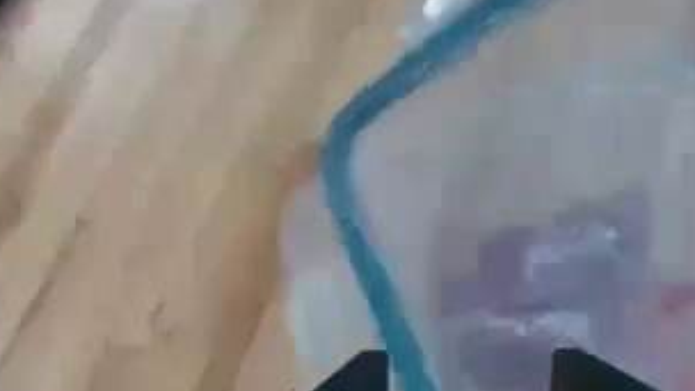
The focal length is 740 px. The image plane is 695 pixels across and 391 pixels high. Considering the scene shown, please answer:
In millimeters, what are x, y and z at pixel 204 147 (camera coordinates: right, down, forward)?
(-87, -29, 472)

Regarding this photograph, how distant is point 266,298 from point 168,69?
21.7cm

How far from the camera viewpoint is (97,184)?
0.486 m

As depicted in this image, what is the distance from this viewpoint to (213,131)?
47.8 centimetres

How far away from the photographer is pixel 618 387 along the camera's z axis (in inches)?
3.41

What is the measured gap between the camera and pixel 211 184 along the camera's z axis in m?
0.451

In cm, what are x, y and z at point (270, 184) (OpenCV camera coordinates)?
(-4.3, -0.6, 43.4)

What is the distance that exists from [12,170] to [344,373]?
0.487m

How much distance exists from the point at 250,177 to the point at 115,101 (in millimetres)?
145

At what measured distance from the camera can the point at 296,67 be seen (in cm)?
48.6

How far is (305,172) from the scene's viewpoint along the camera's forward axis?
1.411 feet

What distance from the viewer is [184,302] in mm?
405

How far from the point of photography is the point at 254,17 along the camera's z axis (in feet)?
1.745

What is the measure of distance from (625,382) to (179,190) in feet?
1.294

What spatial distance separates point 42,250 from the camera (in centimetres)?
46.7

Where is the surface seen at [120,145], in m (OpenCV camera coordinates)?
(-0.147, -0.031, 0.501)
